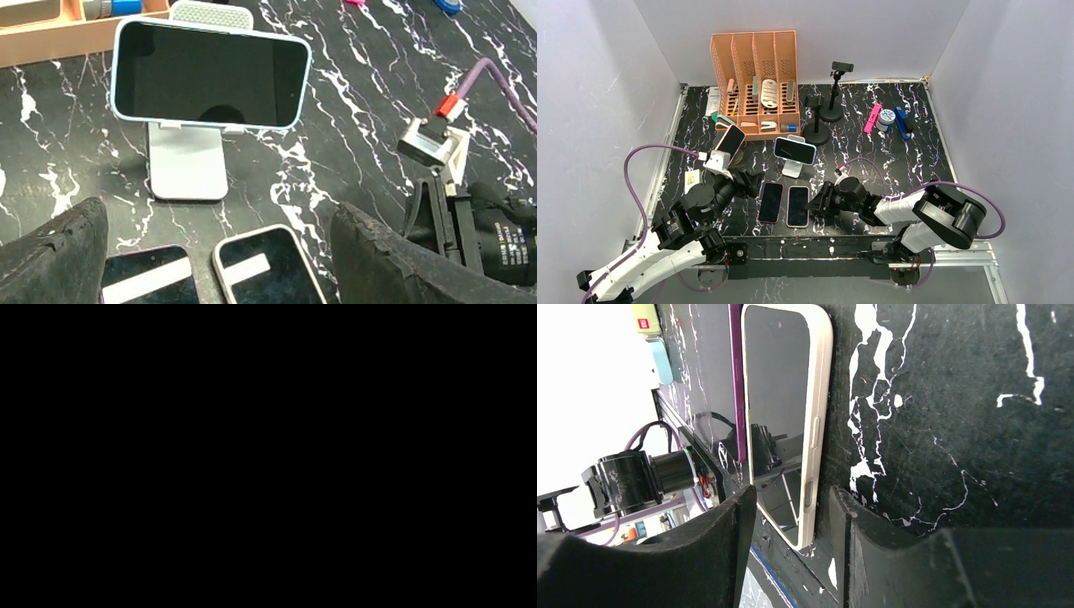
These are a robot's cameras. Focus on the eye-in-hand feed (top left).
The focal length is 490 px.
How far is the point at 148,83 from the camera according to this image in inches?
13.86

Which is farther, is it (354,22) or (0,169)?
(354,22)

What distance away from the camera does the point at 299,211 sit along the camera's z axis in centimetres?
44.6

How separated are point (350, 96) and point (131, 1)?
25.1cm

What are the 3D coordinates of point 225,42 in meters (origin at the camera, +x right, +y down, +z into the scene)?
(-0.032, -0.081, 0.360)

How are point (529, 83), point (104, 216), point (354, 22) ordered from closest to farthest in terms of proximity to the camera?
point (104, 216)
point (354, 22)
point (529, 83)

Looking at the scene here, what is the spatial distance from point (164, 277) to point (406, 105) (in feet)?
1.14

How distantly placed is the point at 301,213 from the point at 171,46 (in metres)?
0.19

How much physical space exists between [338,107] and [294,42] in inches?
6.57

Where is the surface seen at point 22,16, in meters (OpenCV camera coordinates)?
(-0.210, -0.116, 0.399)

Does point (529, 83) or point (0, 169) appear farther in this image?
point (529, 83)

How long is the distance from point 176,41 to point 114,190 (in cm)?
13.4

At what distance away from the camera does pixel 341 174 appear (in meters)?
0.49

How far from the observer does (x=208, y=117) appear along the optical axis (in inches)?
14.83

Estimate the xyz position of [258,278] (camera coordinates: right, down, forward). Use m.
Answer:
(-0.009, 0.100, 0.387)

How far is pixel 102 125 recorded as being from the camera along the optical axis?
0.42 m

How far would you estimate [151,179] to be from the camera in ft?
1.31

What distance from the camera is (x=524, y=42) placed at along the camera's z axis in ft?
2.41

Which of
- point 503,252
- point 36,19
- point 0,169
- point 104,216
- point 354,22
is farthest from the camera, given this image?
point 354,22

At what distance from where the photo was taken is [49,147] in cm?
38.9

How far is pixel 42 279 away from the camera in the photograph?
0.305 feet

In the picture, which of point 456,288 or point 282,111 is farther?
point 282,111

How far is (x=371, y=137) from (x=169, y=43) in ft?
0.85
